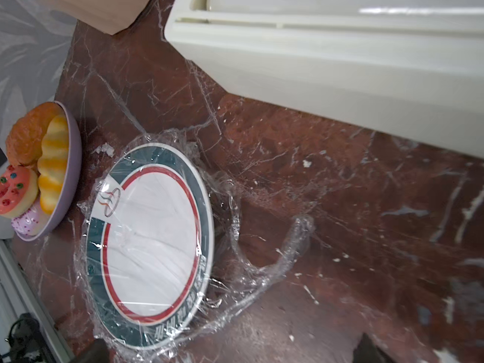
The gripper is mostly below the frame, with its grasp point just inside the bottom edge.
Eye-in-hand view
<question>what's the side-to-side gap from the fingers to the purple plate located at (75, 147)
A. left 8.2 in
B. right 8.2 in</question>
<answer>A</answer>
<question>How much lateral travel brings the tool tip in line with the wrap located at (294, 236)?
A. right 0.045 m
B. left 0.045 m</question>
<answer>A</answer>
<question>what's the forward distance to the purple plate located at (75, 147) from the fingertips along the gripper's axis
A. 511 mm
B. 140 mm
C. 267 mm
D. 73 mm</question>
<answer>C</answer>
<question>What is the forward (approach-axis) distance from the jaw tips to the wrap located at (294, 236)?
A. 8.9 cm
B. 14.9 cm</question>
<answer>A</answer>
